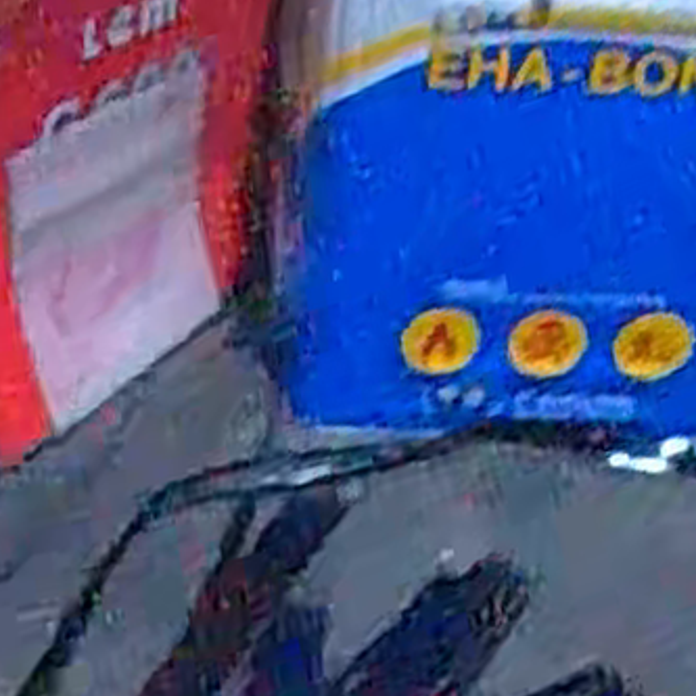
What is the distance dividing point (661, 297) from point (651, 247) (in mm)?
26

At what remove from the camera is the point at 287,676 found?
2.184ft

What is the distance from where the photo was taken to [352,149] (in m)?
0.692

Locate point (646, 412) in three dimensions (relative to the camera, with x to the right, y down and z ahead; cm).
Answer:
(13.6, 2.9, 76.7)

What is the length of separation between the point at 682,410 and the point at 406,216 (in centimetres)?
16.1

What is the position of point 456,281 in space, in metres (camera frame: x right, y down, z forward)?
(0.048, -0.030, 0.735)

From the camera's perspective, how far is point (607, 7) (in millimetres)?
654

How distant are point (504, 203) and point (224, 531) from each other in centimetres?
18.9

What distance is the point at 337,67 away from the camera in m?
0.678

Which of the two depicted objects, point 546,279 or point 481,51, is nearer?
point 481,51

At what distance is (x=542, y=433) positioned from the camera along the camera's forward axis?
2.520 ft

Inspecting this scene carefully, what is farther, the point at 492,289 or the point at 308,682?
the point at 492,289

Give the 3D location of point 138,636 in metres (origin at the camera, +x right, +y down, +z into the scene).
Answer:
(-0.087, 0.120, 0.691)

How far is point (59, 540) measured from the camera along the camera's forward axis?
2.339ft

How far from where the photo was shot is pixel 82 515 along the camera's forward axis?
0.721m

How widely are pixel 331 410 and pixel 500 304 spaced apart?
0.092 metres

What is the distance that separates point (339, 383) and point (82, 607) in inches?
6.04

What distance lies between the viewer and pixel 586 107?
684 millimetres

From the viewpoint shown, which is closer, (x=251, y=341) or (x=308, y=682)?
(x=308, y=682)

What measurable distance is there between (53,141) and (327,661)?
0.255m

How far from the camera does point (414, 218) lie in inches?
28.20
